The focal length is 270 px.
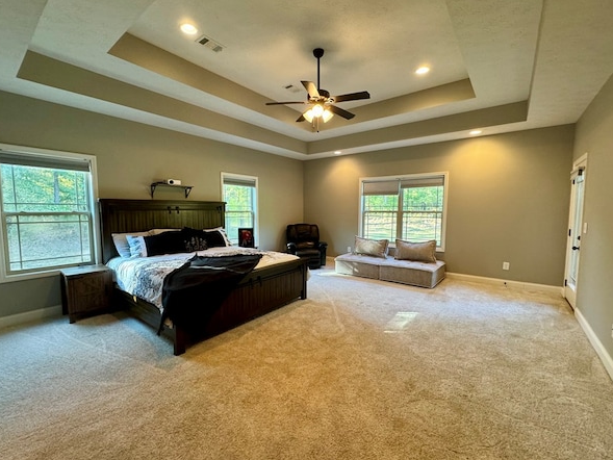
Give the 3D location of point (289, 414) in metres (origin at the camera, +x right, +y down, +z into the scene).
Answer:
(-0.12, 1.28, 1.90)

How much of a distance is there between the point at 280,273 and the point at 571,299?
4.09 meters

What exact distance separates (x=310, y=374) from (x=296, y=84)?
13.1 feet

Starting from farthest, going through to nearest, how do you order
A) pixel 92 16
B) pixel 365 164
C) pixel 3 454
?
pixel 365 164 > pixel 92 16 > pixel 3 454

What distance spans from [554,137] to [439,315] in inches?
136

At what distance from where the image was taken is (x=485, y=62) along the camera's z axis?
9.95ft

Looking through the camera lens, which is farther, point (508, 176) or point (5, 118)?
point (508, 176)

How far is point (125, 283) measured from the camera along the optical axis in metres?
3.32

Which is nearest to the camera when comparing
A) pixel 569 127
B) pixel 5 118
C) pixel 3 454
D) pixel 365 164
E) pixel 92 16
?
pixel 3 454

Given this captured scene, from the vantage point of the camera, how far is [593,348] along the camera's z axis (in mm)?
2785

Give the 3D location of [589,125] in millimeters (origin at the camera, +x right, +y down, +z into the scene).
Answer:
(3472, -1282, 3430)

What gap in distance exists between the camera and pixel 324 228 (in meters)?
7.21

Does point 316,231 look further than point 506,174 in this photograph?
Yes

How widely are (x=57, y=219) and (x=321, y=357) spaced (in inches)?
153

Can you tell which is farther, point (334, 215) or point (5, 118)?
point (334, 215)

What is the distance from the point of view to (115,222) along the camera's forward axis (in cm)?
399

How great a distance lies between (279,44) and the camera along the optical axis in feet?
10.5

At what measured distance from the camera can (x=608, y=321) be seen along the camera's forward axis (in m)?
2.55

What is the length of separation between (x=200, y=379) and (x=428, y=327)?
2.54m

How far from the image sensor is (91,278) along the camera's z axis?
136 inches

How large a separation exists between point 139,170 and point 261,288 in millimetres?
2766

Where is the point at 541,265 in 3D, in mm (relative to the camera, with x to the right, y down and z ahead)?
(3888, 598, 4602)

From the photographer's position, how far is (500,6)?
2.18m
